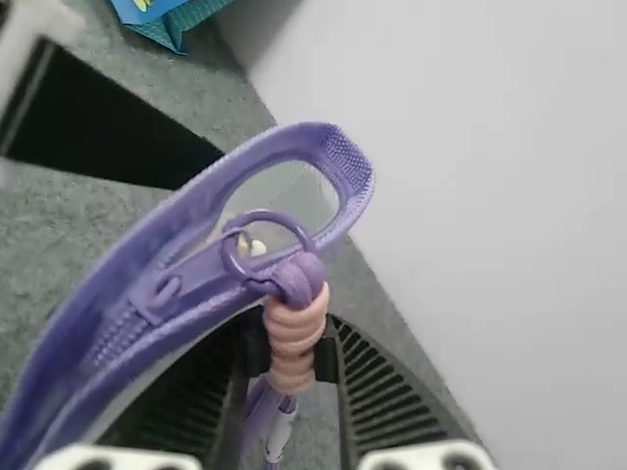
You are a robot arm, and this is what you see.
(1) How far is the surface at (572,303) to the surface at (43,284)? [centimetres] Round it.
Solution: Straight line: 43 cm.
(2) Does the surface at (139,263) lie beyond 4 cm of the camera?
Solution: Yes.
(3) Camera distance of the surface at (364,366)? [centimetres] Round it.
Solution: Close to 10 cm.
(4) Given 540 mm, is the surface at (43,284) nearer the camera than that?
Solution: Yes.
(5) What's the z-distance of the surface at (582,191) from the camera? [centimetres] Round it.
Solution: That's 39 cm.
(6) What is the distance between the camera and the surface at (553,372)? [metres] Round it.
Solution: Approximately 0.43 m.
